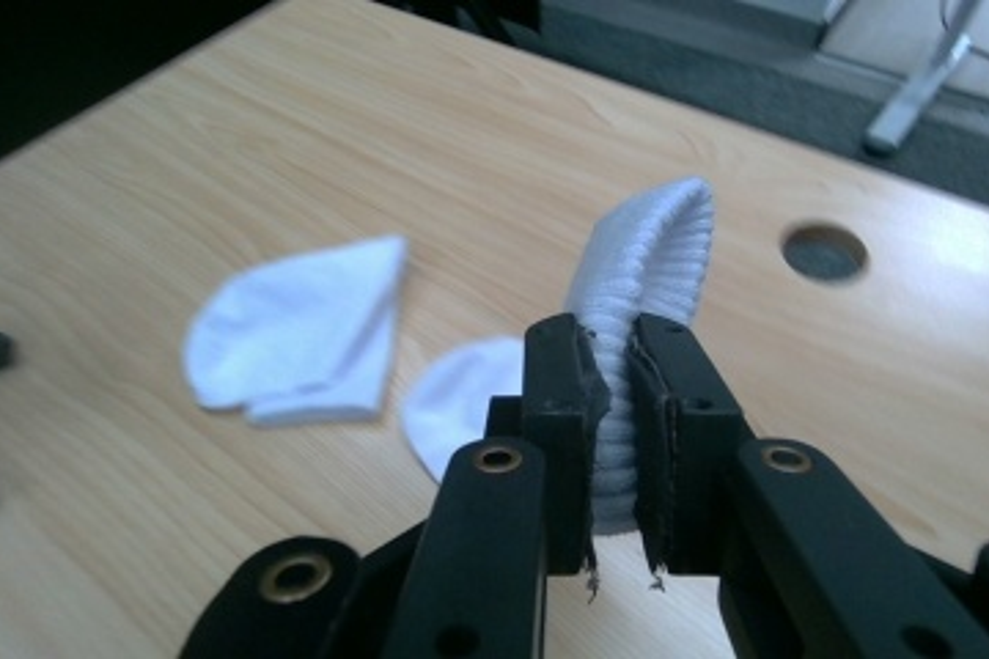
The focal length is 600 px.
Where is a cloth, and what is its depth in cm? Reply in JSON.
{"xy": [292, 333], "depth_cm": 32.7}
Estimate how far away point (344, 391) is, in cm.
30.9
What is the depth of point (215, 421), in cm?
31.5
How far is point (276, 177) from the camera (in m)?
0.423
